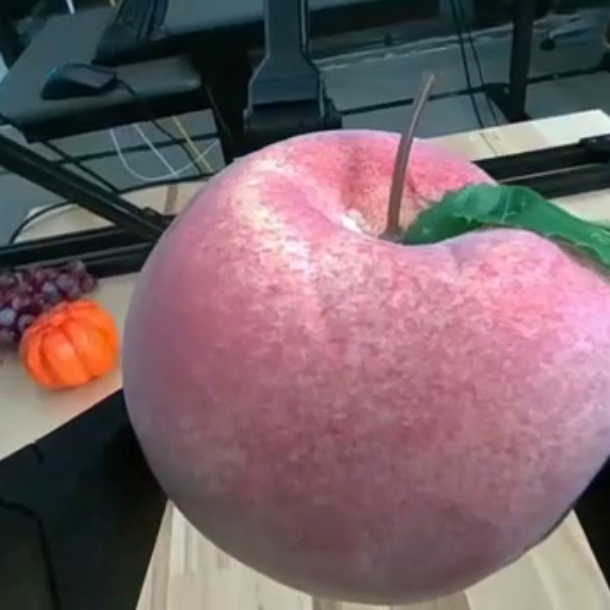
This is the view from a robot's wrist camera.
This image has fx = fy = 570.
The peach is approximately 6 cm in width.
Of the peach and the pumpkin, the camera is closer to the peach.
The true width of the pumpkin is 8 cm.
